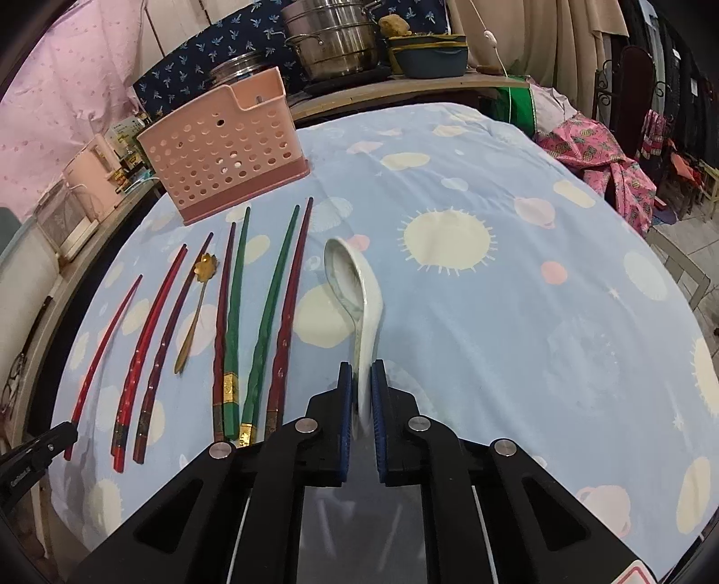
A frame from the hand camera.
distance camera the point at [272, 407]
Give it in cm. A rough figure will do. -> approximately 13 centimetres
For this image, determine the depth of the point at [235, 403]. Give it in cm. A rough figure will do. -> approximately 14 centimetres
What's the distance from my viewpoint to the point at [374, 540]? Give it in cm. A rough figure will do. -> approximately 8 centimetres
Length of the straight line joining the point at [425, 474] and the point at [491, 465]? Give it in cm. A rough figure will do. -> approximately 2 centimetres
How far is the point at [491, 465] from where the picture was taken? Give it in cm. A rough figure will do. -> approximately 6 centimetres
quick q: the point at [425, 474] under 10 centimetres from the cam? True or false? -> true
